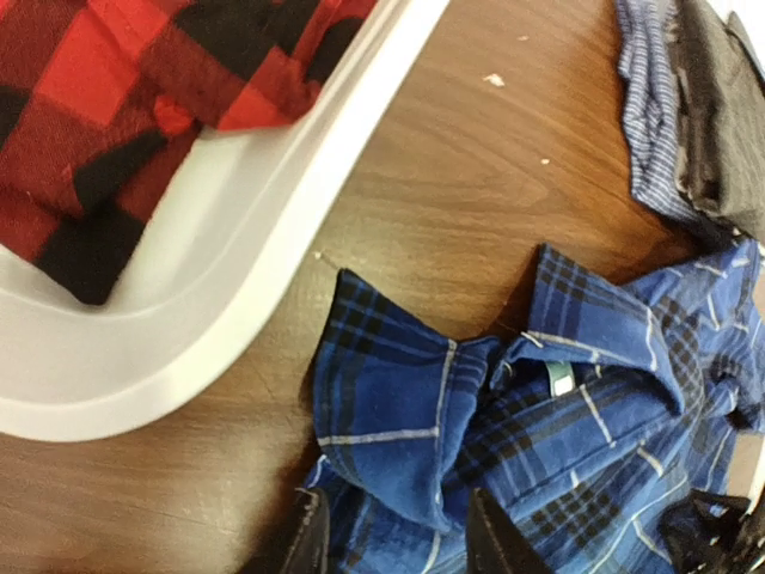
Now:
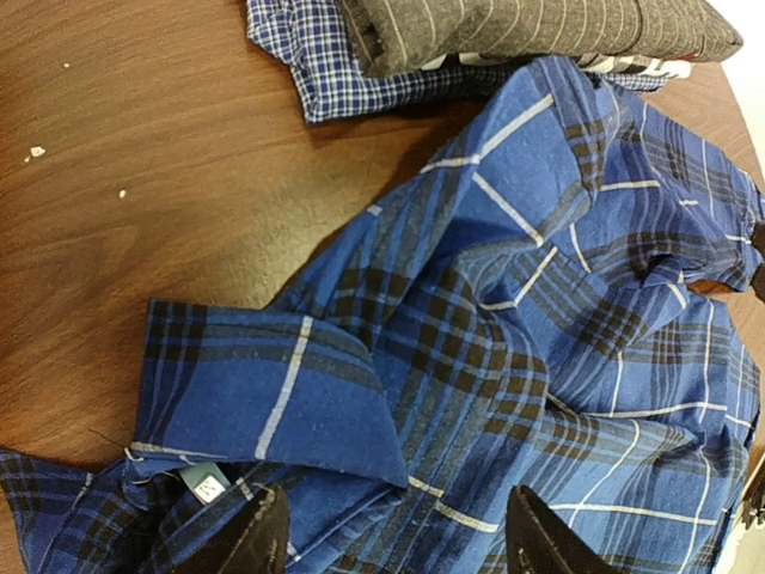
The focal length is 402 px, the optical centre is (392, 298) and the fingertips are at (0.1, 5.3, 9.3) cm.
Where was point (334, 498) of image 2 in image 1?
[646, 409]
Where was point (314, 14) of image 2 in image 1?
[670, 142]
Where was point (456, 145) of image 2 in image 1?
[714, 261]
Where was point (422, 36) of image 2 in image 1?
[738, 208]
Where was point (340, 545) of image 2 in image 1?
[639, 440]
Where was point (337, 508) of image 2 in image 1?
[645, 416]
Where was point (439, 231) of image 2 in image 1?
[701, 300]
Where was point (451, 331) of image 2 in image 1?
[688, 350]
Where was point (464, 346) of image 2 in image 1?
[690, 360]
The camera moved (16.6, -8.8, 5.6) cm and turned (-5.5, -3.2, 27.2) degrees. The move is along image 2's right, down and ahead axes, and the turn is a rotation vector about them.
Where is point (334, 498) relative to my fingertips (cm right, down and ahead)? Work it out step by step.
Same point in image 1: (646, 409)
Lens distortion: too large to triangulate
Depth ≈ 11.2 cm
Right of the camera ≈ -1.8 cm
Down from the camera ≈ 6.1 cm
Offset = (right, down, depth) − fingertips = (-1.8, 6.1, 11.2) − (0.1, 5.3, 9.3) = (-1.9, 0.8, 1.9) cm
Between the fingers? maybe
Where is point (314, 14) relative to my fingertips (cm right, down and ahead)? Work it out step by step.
Same point in image 1: (670, 142)
Lens distortion: too large to triangulate
Depth ≈ 14.4 cm
Right of the camera ≈ -3.4 cm
Down from the camera ≈ -12.4 cm
Offset = (right, down, depth) − fingertips = (-3.4, -12.4, 14.4) − (0.1, 5.3, 9.3) = (-3.5, -17.7, 5.1) cm
Between the fingers? no
